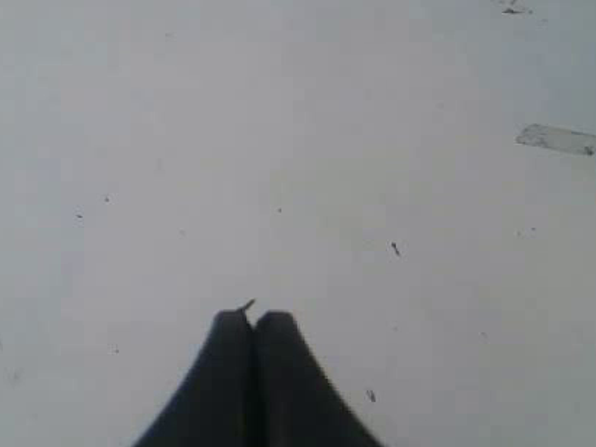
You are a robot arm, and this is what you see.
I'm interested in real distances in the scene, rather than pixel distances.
What's the spatial distance between point (377, 99) and point (324, 23)? No need to be exact. Write numbers in words. Three inches
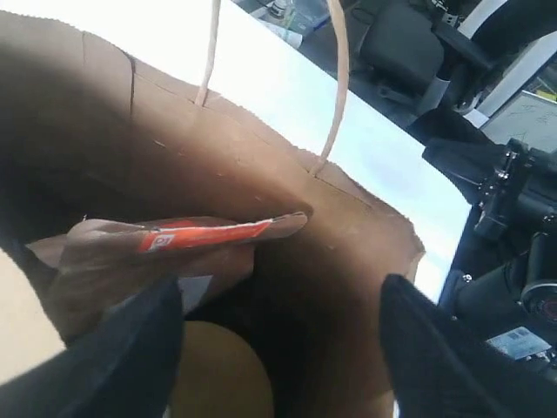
What's the spatial distance between the round yellow lid at pixel (217, 374) and point (371, 151)? No need to be exact. Write numbers in words. Twenty inches
